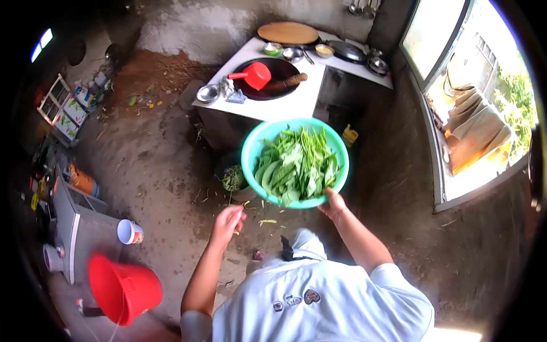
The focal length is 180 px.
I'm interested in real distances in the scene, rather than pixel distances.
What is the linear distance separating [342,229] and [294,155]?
0.896 feet

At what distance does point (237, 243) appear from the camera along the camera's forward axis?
1.266m

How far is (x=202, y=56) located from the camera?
1842 mm

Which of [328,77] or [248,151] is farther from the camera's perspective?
[328,77]

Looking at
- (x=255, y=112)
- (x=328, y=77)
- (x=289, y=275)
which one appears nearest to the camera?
(x=289, y=275)

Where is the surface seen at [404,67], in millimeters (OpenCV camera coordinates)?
(952, -745, 880)

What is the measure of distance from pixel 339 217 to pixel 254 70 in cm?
93.9

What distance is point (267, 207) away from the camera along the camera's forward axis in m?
1.425

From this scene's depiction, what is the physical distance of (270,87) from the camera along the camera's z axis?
1049mm

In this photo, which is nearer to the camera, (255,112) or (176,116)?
(255,112)

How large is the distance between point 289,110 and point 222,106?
36.6 cm

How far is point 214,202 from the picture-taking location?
1440 millimetres

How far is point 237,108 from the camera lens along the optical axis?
0.870 meters

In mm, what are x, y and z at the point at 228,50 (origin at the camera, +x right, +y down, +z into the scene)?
(-641, -1552, 1883)

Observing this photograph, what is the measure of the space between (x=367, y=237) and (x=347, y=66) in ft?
4.035

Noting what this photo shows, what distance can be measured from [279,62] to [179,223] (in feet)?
5.056

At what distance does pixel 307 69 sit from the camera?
1.021 metres

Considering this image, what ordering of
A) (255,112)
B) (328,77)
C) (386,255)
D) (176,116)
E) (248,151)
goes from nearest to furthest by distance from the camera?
(386,255), (248,151), (255,112), (328,77), (176,116)

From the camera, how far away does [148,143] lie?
161.0 cm

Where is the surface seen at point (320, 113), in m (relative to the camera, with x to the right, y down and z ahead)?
(0.433, -0.522, 1.630)

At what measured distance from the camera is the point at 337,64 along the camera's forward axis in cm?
108.8

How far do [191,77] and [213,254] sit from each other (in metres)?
2.336
